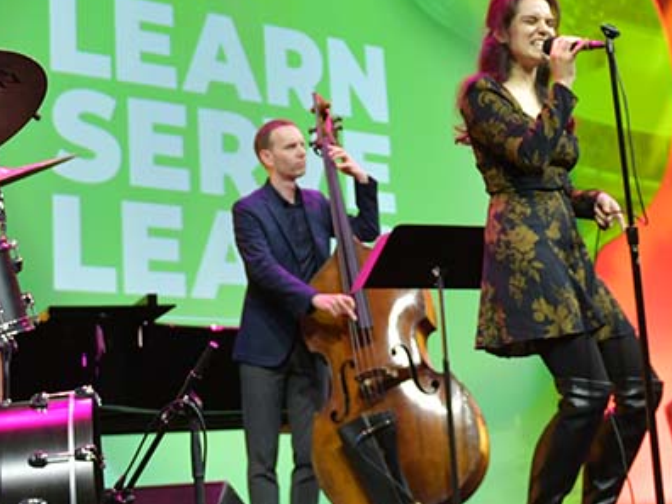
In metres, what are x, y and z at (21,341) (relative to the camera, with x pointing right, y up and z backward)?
(-0.93, -0.26, -4.86)

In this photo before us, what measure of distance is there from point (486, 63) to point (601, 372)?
0.84m

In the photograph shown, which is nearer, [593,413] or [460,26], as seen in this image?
[593,413]

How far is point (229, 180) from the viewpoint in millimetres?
7472

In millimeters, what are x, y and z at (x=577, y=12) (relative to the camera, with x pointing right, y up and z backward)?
(1392, 1376, -9046)

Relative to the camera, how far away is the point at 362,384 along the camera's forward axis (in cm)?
541

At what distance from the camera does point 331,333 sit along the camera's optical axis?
5510 mm

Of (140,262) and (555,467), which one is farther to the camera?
(140,262)

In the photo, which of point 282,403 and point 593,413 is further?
point 282,403

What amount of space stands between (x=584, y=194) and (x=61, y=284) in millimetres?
3223

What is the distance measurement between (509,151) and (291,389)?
7.92 ft

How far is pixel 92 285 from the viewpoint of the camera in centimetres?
694

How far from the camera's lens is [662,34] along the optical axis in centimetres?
959

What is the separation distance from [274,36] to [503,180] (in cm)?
401

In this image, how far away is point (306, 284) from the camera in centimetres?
573

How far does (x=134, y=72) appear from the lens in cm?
721

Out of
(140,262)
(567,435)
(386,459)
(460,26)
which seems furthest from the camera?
(460,26)

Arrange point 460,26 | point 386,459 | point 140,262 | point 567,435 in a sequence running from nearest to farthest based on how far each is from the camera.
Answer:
point 567,435
point 386,459
point 140,262
point 460,26

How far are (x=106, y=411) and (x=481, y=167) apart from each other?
6.60ft

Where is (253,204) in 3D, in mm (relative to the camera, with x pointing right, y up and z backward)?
(-304, 179, -5984)

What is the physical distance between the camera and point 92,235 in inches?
275

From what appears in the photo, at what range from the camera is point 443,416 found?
553 cm

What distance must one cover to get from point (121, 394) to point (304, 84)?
290cm
